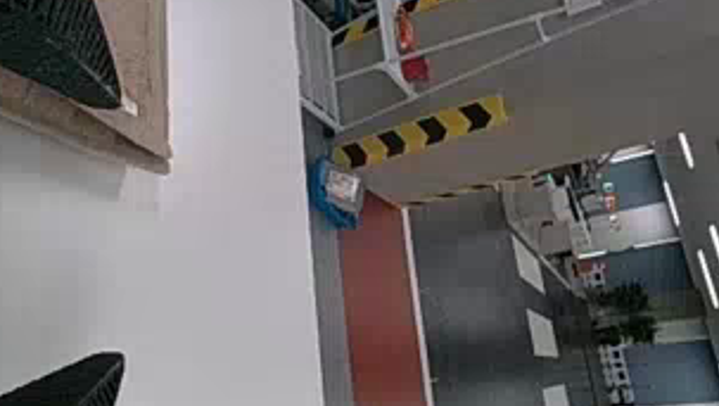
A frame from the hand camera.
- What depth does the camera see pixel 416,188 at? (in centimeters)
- Somewhere near 282.2 centimeters.
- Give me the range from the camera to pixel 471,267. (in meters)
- That's 4.470 meters.
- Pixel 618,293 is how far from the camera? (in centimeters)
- Around 1360.3 centimeters.
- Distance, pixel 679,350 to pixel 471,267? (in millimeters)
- ~11330 millimeters
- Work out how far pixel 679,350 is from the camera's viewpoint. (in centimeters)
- It's 1294.0 centimeters away.
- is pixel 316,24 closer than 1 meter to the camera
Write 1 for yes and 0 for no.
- 0
